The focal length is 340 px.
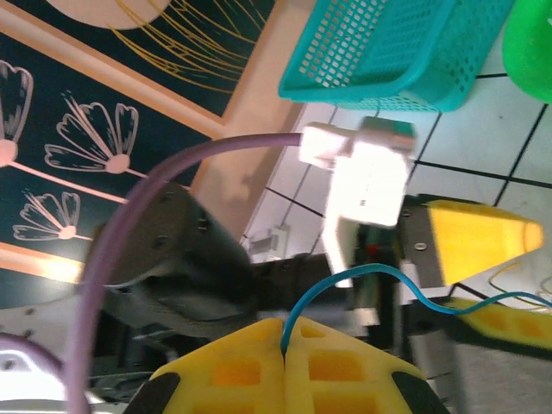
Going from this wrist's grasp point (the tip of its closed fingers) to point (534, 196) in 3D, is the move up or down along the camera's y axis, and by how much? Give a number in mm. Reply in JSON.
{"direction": "up", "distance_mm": 46}

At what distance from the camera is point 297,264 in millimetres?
198

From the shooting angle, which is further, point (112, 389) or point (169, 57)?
point (169, 57)

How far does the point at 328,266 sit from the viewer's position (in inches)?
7.38

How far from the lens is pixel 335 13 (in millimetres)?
486

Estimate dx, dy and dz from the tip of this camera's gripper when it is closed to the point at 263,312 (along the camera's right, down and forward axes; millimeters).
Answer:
(-9, 23, 98)

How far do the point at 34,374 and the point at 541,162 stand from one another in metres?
0.387

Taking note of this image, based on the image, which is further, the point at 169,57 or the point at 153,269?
the point at 169,57

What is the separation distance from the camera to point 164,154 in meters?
0.626

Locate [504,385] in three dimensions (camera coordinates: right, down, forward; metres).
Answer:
(0.073, 0.056, 0.108)

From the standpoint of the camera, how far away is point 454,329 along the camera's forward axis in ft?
0.382

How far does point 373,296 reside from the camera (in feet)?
0.507

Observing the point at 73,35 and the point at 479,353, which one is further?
the point at 73,35

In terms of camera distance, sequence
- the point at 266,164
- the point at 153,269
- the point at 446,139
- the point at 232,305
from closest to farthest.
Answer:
the point at 153,269, the point at 232,305, the point at 446,139, the point at 266,164

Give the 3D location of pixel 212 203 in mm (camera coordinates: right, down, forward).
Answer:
(-128, -15, 690)

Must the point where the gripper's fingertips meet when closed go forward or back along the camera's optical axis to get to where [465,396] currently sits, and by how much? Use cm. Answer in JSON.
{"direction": "forward", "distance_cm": 1.9}

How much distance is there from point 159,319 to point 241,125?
0.559 metres

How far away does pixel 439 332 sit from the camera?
117 millimetres

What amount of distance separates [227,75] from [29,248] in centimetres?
46.2

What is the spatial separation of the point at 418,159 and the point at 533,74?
0.568 feet

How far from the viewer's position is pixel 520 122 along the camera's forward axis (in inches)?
11.67

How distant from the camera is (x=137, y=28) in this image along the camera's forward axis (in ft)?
1.824

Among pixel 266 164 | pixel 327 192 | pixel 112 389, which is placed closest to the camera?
pixel 112 389

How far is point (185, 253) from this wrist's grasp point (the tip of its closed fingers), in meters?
0.065

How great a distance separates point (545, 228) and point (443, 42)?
0.172 metres

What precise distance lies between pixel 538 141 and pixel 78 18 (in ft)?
2.041

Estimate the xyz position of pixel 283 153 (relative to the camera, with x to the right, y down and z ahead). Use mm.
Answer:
(14, -105, 634)
